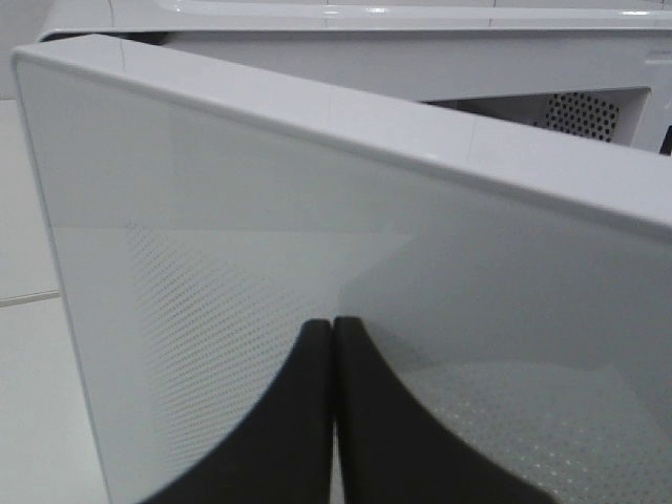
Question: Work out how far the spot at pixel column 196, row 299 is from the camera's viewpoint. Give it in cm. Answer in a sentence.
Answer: It's 14.9 cm away.

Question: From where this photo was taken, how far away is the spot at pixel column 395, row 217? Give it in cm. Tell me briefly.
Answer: Depth: 10.4 cm.

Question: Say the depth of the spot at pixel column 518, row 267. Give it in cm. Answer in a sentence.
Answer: It's about 9.4 cm away.

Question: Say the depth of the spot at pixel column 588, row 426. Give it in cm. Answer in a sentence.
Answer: That's 10.0 cm.

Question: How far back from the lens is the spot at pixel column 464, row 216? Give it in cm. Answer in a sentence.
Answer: It's roughly 9.6 cm from the lens.

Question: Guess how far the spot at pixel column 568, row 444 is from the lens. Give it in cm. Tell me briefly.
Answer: Roughly 10.3 cm from the viewpoint.

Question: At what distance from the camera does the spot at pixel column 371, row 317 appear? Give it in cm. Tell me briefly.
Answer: Maybe 11.7 cm.

